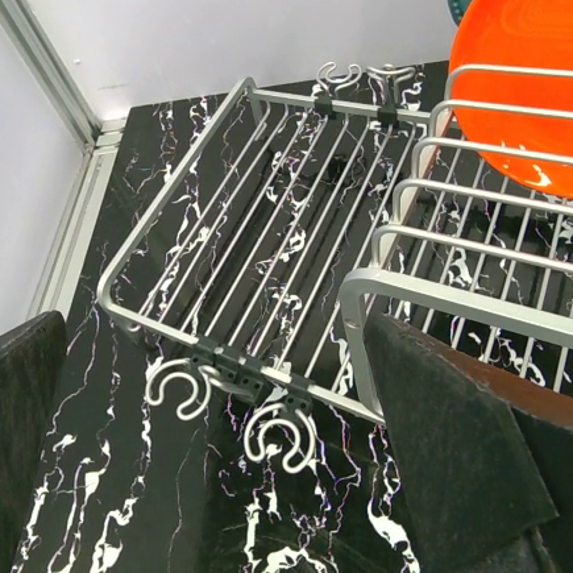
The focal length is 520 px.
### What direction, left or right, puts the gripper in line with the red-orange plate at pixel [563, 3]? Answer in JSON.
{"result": "right"}

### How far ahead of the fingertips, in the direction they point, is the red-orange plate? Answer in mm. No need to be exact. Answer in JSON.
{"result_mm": 190}

